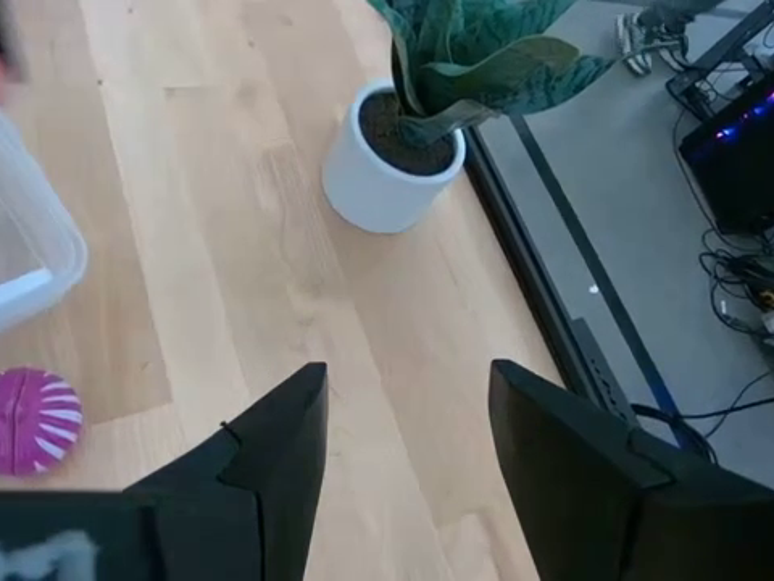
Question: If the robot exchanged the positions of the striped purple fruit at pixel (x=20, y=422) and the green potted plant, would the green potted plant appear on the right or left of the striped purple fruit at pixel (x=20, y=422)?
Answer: left

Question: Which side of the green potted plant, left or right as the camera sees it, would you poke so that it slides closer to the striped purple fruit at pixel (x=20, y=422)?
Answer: right

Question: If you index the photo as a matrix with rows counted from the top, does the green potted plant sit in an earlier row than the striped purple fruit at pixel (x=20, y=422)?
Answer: yes

